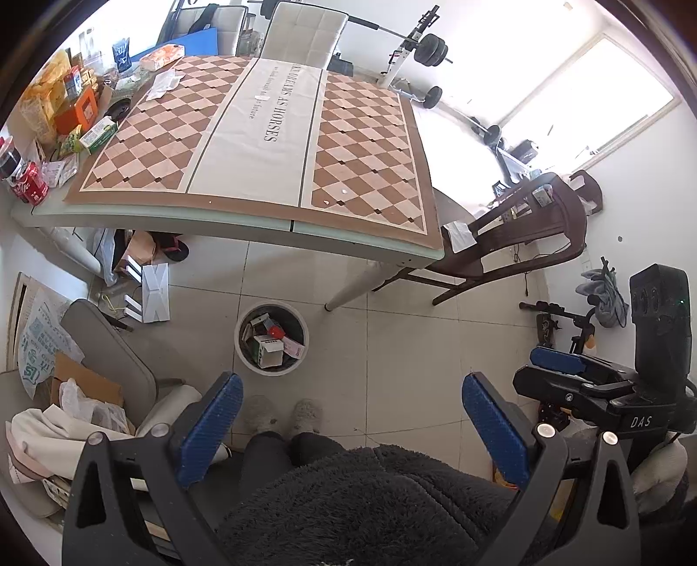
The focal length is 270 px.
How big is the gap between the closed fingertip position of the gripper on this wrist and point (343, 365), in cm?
107.1

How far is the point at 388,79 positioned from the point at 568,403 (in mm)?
2709

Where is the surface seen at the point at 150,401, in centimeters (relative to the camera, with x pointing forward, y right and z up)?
(51.3, -52.5, -27.3)

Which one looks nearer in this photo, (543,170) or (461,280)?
(461,280)

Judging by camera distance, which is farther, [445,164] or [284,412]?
[445,164]

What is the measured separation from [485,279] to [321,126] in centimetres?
90.9

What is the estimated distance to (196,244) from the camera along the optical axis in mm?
1078

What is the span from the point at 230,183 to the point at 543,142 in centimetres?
391.0

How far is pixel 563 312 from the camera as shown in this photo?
156.2 centimetres

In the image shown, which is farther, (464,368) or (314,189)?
(464,368)

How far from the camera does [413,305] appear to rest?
4.591 feet

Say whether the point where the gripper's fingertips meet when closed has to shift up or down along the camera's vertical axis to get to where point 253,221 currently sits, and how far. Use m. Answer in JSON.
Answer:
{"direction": "up", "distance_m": 0.170}

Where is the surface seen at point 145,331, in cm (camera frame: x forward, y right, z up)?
(88.4, -87.5, -14.7)

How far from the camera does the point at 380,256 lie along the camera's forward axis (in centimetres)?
57.8

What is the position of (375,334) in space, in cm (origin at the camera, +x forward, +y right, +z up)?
(126.9, 11.5, -18.2)

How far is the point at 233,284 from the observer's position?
3.591ft

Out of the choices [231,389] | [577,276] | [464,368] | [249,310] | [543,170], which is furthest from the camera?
[543,170]

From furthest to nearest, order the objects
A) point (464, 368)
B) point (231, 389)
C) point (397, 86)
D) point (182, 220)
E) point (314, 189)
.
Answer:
point (397, 86)
point (464, 368)
point (314, 189)
point (182, 220)
point (231, 389)

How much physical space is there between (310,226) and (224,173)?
0.688 ft

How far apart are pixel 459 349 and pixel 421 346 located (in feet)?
0.931

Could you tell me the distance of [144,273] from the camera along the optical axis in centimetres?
91.2

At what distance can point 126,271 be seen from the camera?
30.69 inches

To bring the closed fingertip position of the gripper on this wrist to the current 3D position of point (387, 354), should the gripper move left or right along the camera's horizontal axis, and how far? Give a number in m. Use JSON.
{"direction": "right", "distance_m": 0.170}

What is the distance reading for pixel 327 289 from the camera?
1248mm

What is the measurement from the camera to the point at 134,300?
87.9cm

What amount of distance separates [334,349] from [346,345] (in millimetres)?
62

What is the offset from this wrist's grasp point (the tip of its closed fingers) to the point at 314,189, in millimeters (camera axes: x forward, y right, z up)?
(377, -74, 251)
